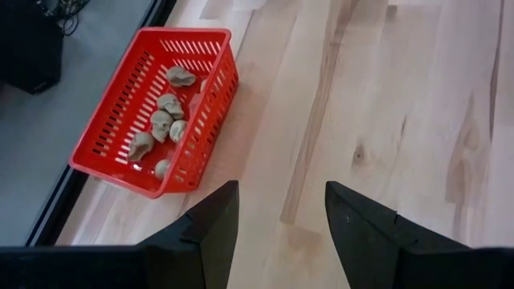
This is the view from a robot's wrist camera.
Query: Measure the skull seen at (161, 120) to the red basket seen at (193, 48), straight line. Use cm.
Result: 7.8 cm
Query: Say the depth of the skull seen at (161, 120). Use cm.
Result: 26.1 cm
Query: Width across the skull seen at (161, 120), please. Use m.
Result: 0.022 m
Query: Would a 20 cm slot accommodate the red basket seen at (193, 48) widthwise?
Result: yes
